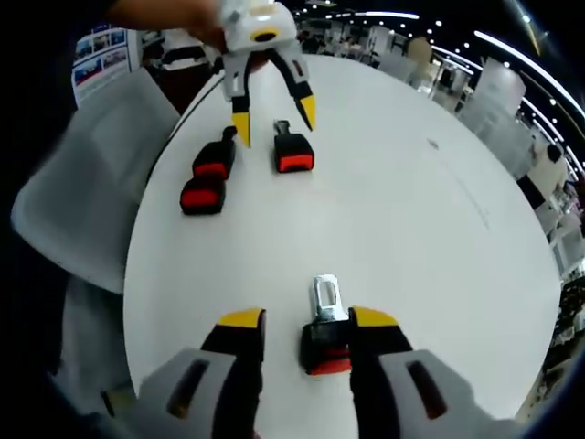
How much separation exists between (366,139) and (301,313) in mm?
325

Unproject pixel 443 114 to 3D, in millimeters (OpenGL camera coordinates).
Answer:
(710, 537, -628)

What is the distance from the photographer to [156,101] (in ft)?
0.938

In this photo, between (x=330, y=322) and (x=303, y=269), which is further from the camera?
(x=303, y=269)

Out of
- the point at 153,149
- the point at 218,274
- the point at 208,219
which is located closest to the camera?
the point at 218,274

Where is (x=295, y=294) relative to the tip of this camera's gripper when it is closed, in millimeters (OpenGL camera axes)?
(-7, -2, -44)

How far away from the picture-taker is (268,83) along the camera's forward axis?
20.30 inches

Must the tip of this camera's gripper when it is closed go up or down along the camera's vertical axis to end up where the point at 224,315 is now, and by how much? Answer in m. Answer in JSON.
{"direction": "down", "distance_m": 0.020}

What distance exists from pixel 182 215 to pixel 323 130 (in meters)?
0.282

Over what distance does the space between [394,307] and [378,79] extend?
117.0cm

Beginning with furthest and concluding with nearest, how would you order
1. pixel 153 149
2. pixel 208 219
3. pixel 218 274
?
1. pixel 153 149
2. pixel 208 219
3. pixel 218 274

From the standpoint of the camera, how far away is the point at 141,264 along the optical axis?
0.166 meters

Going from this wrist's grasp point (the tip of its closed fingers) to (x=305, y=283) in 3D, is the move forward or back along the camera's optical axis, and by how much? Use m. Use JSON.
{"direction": "forward", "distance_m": 0.050}

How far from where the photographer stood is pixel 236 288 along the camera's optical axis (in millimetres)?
167

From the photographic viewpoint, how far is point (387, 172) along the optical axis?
0.916 feet

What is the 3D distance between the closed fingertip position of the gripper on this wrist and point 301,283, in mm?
51

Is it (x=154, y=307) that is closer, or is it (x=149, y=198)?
(x=154, y=307)

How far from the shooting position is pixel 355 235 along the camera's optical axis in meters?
0.209

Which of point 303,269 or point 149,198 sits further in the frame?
point 149,198

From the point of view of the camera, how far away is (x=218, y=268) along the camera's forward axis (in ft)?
0.578

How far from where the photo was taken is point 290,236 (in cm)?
20.3

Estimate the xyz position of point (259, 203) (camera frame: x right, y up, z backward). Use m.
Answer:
(-0.046, 0.025, -0.224)

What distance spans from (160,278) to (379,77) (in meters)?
1.342

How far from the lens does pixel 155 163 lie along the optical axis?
0.861ft

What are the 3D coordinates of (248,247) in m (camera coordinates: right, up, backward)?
(-0.051, -0.023, -0.192)

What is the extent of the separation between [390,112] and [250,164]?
457 mm

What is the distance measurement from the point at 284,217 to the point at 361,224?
89mm
